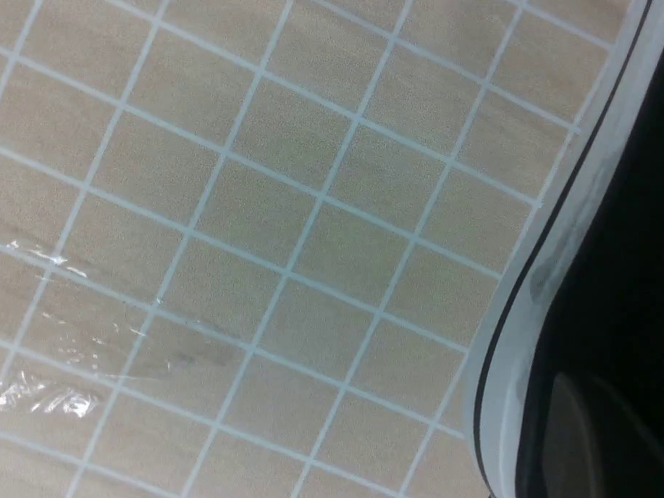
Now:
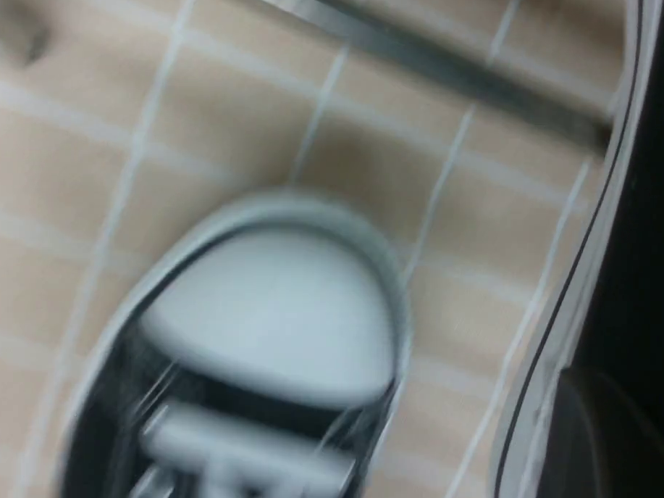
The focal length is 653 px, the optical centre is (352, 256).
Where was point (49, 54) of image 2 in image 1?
out of view
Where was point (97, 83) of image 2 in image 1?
out of view
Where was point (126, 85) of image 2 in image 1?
out of view
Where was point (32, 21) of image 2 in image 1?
out of view
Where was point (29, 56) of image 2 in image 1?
out of view
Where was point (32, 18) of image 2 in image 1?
out of view
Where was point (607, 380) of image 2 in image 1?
on the gripper
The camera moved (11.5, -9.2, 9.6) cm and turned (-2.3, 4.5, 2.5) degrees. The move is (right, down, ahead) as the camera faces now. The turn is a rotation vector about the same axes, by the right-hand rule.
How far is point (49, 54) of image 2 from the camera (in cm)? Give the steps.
Same point in image 1: out of view, so can't triangulate
Estimated depth ~ 19.9 cm
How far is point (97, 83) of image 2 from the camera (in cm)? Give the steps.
Same point in image 1: out of view, so can't triangulate
Estimated depth ~ 20.3 cm
